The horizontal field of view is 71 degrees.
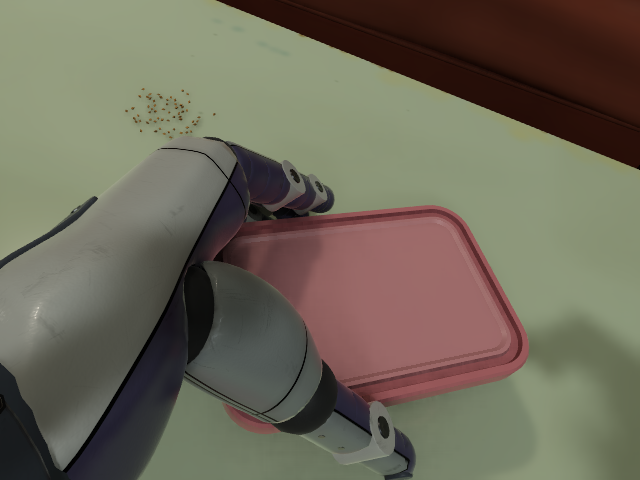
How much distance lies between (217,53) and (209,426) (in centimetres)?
27.7

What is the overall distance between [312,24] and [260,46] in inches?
11.33

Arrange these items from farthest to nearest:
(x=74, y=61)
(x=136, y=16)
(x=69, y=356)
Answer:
(x=136, y=16)
(x=74, y=61)
(x=69, y=356)

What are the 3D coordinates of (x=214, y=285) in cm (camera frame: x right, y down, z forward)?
(-2.3, 1.0, 9.9)

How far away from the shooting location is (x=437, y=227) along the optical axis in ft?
0.710

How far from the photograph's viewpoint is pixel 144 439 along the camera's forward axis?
7.9 centimetres

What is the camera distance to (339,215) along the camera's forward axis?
0.683 feet

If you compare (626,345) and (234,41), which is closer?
(626,345)

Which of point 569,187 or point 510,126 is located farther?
point 510,126

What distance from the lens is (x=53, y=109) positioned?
0.930 feet

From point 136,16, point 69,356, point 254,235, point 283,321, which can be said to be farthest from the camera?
point 136,16

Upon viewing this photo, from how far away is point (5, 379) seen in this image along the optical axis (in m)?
0.064

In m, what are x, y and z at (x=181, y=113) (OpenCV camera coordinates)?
(-0.093, -0.085, 0.302)

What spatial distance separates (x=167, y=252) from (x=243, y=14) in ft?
1.176

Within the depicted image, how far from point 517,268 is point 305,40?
0.254 m

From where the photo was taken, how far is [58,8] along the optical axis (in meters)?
0.348

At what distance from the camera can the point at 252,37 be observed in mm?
371

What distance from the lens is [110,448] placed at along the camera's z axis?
70 mm

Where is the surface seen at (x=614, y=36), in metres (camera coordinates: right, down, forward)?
(0.329, -0.227, 0.501)

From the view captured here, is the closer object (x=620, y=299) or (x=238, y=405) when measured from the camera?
(x=238, y=405)

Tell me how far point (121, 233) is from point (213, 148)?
48mm

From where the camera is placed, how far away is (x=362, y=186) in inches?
11.47

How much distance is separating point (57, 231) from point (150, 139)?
0.207m
